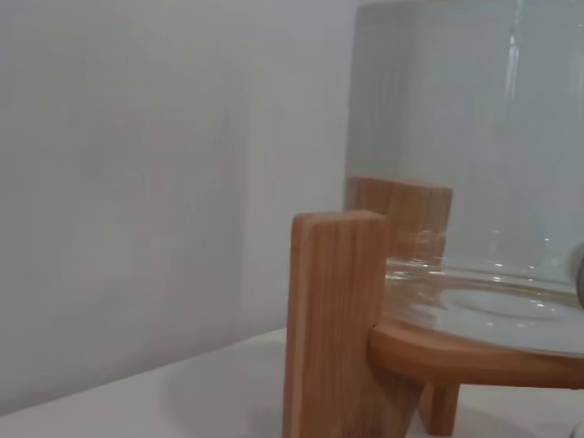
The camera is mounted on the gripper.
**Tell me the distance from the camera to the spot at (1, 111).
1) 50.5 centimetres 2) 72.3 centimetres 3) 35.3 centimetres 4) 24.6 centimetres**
3) 35.3 centimetres

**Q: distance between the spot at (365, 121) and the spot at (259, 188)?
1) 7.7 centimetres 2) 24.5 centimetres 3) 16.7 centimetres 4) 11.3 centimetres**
2) 24.5 centimetres

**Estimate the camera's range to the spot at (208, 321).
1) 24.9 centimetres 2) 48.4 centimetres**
2) 48.4 centimetres

